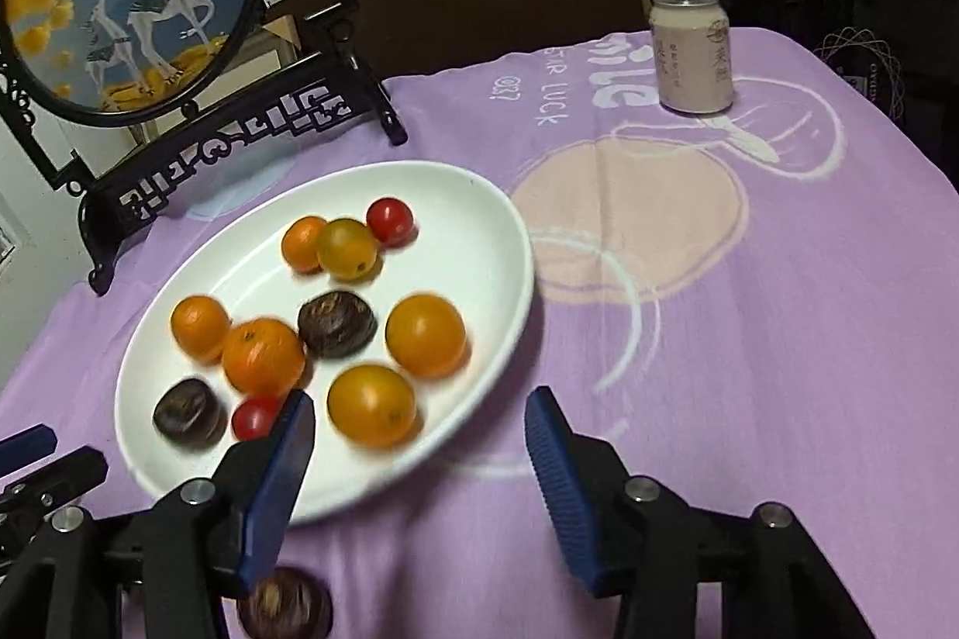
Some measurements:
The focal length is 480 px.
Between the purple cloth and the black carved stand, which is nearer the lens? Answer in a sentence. It looks like the purple cloth is nearer.
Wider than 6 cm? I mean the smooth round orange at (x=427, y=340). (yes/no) No.
